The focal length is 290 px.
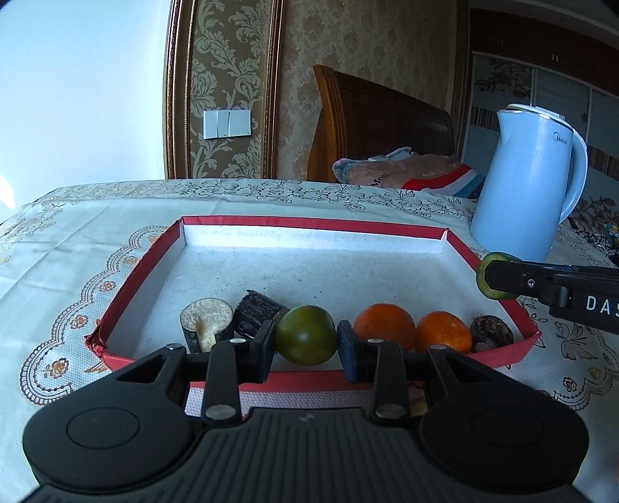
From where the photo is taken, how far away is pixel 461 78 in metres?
2.207

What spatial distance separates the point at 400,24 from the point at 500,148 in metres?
1.646

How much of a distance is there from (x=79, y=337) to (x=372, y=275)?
0.909 feet

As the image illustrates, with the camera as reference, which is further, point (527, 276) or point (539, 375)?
point (539, 375)

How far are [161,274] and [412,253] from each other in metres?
0.276

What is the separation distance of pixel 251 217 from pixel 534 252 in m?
0.406

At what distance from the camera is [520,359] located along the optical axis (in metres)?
0.185

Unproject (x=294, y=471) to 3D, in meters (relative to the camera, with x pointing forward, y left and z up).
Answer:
(0.043, 0.002, -0.040)

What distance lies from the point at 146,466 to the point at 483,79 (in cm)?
401.5

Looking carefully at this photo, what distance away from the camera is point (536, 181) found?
0.996 feet

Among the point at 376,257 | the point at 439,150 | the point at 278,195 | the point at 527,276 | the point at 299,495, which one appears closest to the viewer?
the point at 299,495

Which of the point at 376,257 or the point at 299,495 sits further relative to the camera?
the point at 376,257

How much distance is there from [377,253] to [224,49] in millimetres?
817

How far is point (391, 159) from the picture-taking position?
1378 millimetres

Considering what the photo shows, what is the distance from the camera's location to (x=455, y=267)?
30.4cm

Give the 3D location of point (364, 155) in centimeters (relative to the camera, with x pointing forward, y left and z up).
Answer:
(127.8, -26.9, 47.5)

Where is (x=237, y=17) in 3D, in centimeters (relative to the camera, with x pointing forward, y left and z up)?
(66.7, 22.0, 76.7)

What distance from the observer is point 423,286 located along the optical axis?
0.908 feet

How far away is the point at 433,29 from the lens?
1.595m

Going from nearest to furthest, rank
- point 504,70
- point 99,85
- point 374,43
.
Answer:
point 99,85 < point 374,43 < point 504,70

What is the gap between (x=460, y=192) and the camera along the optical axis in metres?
1.358

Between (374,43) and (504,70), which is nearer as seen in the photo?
(374,43)

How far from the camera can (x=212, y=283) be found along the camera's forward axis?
0.841 ft
